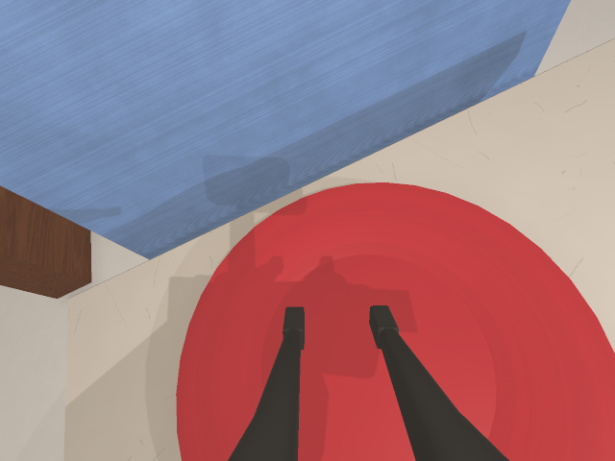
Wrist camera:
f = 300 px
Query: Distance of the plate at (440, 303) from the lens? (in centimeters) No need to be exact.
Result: roughly 18 centimeters
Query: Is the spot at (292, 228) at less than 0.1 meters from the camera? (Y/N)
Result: N
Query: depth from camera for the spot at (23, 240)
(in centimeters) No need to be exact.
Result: roughly 112 centimeters
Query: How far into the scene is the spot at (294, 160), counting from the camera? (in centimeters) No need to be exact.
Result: roughly 37 centimeters
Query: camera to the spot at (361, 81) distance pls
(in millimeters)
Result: roughly 308 millimeters
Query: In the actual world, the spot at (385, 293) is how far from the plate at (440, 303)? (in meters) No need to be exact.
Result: roughly 0.03 meters
